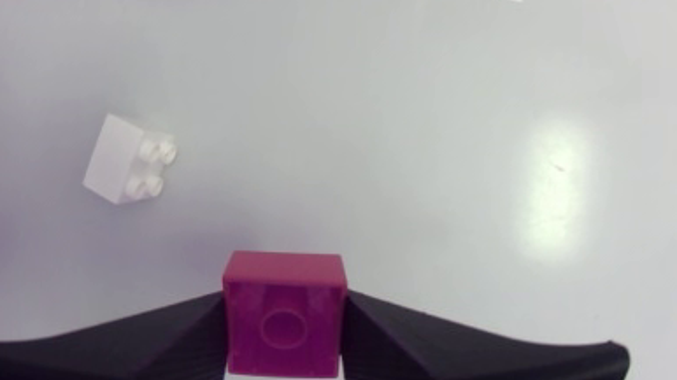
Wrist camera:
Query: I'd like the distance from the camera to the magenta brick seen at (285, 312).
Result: about 9.5 cm
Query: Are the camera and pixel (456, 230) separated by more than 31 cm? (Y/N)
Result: N
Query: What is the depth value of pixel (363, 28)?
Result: about 16.2 cm
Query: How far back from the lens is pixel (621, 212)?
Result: about 16.3 cm
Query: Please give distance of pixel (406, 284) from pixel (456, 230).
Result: about 3.2 cm
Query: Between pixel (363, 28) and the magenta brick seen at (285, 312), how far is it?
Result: about 12.3 cm
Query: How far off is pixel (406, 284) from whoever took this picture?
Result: about 16.8 cm
